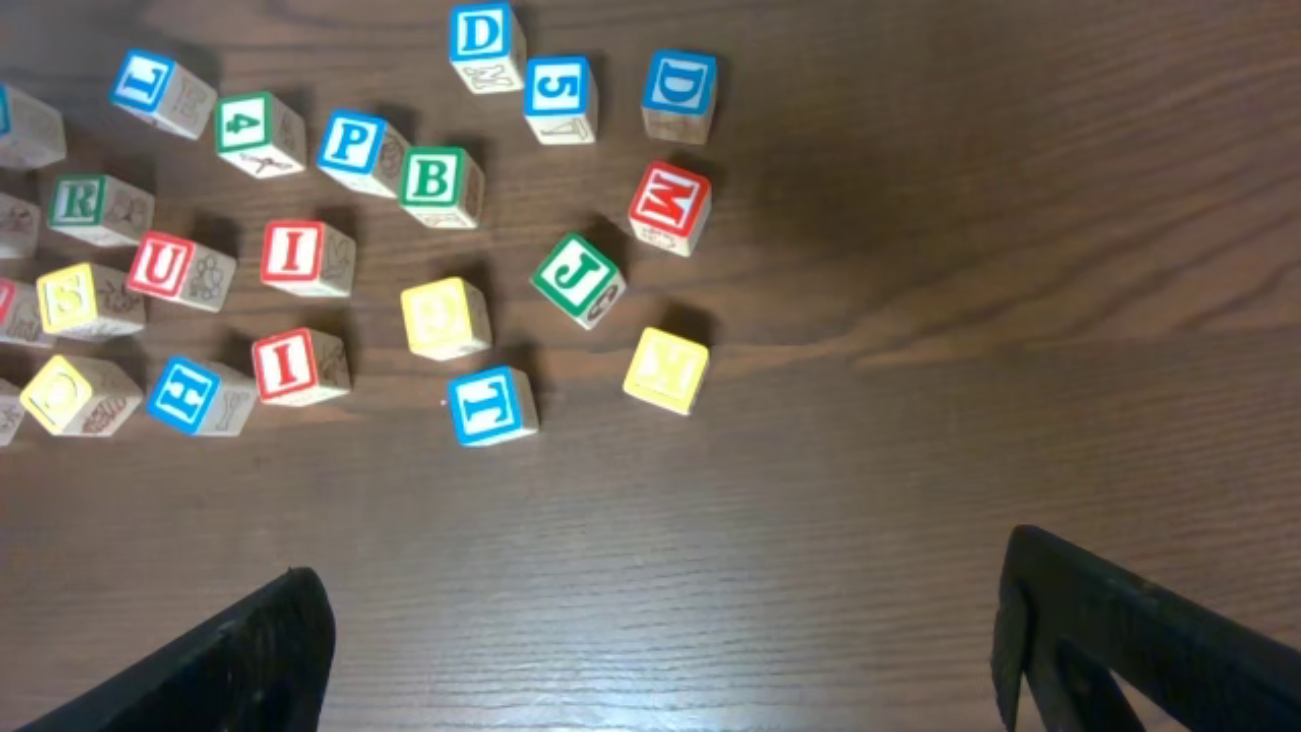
Operator: Quick one: is the yellow-faced cube at 671,358 under 1cm wide? Yes or no?
Robot: no
Operator: What's the spatial distance between the green-edged cube at 440,200 and the yellow-faced cube at 671,358? Use a full sentence.
Robot: distance from the green-edged cube at 440,200 to the yellow-faced cube at 671,358 is roughly 13.4cm
Operator: the depth at the green-edged cube at 440,200? Use a full sentence.
Robot: The scene depth at the green-edged cube at 440,200 is 31.1cm.
